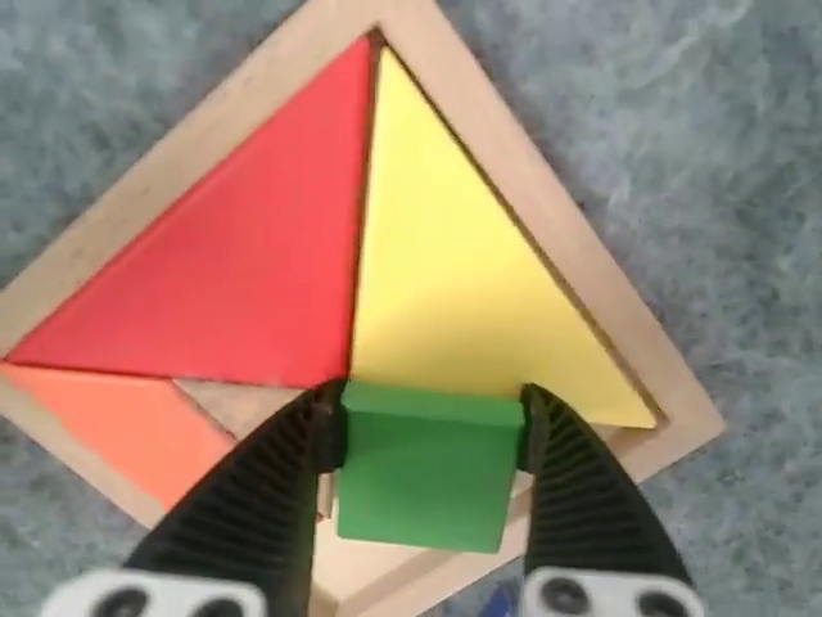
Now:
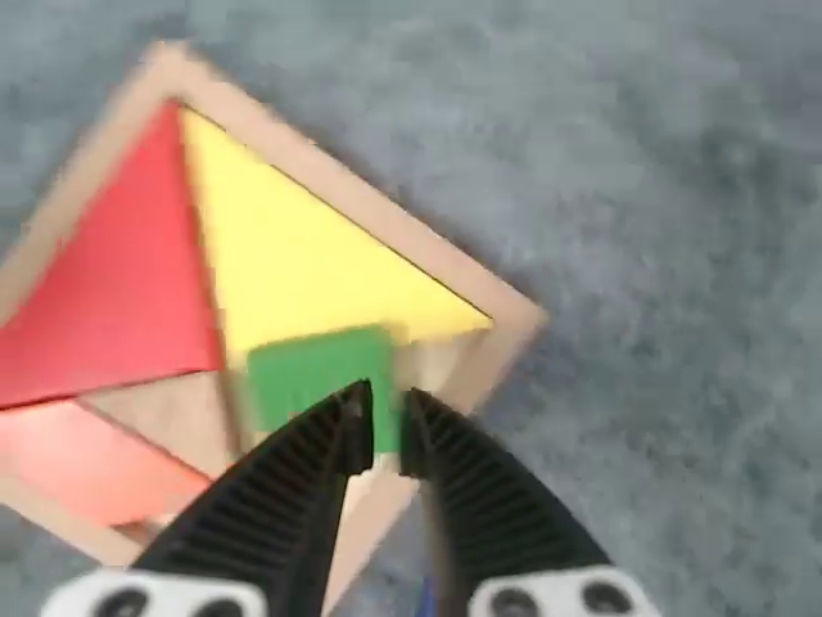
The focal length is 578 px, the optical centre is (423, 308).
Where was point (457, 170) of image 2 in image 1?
[697, 228]
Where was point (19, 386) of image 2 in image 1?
[95, 349]
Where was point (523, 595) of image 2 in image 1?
on the gripper
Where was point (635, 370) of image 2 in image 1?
[779, 495]
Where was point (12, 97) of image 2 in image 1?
out of view
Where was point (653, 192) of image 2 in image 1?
out of view
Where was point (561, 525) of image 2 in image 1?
on the gripper
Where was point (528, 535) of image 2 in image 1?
on the gripper
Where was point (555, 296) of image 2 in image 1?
[737, 400]
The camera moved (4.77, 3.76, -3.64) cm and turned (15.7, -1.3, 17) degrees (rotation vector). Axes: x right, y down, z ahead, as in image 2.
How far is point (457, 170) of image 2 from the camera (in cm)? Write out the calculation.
Same point in image 1: (697, 228)
Lens distortion: small
With the camera's turn undone = (697, 228) rotated by (-15.7, 1.3, -17) degrees = (696, 307)
Disparity in x = 696 - 457 = 239 px
Pixels from centre = 696 - 423 = 273 px
Depth = (focal length · move right - pixels from centre · move ahead) / disparity = (578 · 4.77 - 273 · (-3.64)) / 239 = (2757.06 - (-993.72)) / 239 = 3750.78 / 239 = 15.7 cm
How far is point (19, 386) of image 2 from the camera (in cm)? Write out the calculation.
Same point in image 1: (95, 349)
Lens distortion: small
With the camera's turn undone = (95, 349) rotated by (-15.7, 1.3, -17) degrees = (138, 614)
Disparity in y = 614 - 386 = 228 px
Pixels from centre = 614 - 308 = 306 px
Depth = (focal length · move down - pixels from centre · move ahead) / disparity = (578 · 3.76 - 306 · (-3.64)) / 228 = (2173.28 - (-1113.84)) / 228 = 3287.12 / 228 = 14.4 cm
